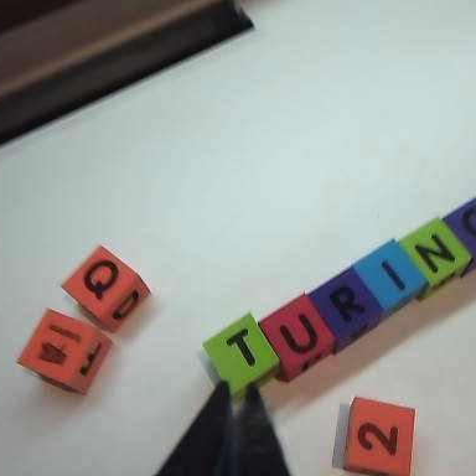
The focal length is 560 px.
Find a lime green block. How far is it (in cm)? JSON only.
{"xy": [239, 351], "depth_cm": 48.6}
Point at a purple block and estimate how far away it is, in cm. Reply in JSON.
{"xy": [345, 301], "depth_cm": 50.4}
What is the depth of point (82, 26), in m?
0.694
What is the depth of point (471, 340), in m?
0.536
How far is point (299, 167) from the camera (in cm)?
62.8
